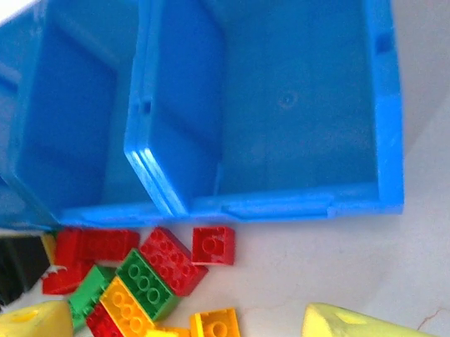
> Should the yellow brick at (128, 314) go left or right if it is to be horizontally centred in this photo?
Right
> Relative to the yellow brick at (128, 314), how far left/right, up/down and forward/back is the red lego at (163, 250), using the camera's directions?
Right: 3.3 cm, up: 6.1 cm and back: 0.6 cm
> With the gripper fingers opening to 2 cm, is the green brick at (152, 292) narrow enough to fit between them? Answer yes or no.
No
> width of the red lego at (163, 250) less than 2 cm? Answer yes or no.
No
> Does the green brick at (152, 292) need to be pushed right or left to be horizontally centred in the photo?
Right
